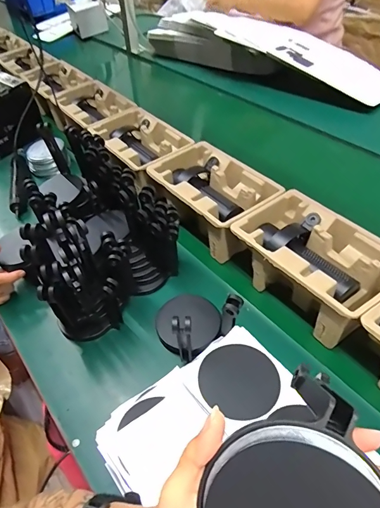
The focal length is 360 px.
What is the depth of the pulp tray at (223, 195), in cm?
70.1
